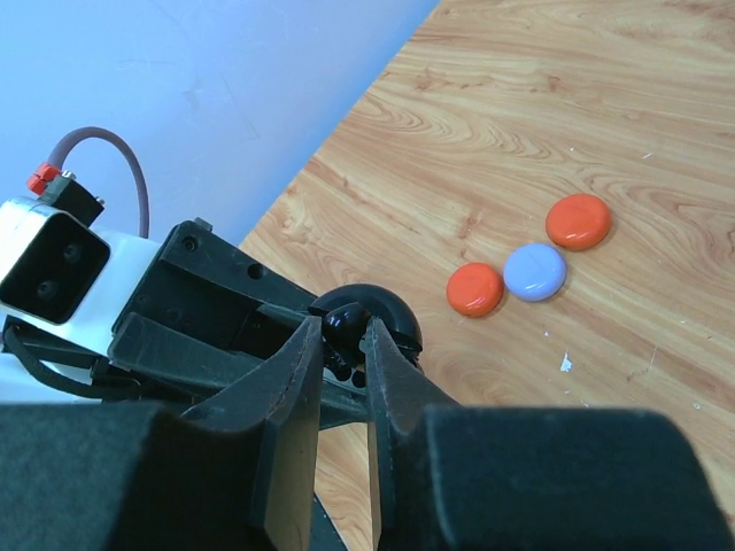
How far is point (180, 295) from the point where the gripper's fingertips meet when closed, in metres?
0.10

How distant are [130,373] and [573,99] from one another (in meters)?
0.46

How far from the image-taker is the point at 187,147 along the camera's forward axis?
607 mm

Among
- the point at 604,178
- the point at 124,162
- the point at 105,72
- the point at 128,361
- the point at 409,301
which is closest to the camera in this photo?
the point at 128,361

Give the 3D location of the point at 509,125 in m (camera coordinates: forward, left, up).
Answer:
(0.477, -0.156, 0.157)

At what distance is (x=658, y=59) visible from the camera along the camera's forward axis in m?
0.41

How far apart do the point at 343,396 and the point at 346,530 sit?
254mm

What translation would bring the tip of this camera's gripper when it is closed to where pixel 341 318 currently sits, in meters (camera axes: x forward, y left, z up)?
(0.005, 0.001, 0.004)

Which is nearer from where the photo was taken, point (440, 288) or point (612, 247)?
point (612, 247)

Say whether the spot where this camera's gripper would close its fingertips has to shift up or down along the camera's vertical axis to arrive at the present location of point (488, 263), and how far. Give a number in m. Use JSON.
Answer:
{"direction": "up", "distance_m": 0.028}

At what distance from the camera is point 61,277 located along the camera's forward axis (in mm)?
186

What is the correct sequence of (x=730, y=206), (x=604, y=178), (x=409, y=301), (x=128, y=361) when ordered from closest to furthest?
1. (x=128, y=361)
2. (x=730, y=206)
3. (x=604, y=178)
4. (x=409, y=301)

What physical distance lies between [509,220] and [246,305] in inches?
11.20

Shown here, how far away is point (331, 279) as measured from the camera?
524 mm

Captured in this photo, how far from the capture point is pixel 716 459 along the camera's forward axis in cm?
25.9

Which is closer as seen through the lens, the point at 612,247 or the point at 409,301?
the point at 612,247

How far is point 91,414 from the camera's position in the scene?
3.4cm

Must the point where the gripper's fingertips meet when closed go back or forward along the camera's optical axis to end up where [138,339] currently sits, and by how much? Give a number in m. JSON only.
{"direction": "forward", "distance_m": 0.038}

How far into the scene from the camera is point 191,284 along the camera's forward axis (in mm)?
211

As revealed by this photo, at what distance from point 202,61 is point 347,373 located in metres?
0.54

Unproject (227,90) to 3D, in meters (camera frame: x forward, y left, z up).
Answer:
(0.601, 0.184, 0.247)

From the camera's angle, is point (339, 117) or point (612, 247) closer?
point (612, 247)

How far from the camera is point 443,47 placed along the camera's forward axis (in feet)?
2.02

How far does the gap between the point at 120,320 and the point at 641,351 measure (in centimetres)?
32.2

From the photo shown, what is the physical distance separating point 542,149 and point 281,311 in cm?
34.7

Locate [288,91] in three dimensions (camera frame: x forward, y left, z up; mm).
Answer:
(645, 109, 263)

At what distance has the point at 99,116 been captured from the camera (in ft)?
1.76
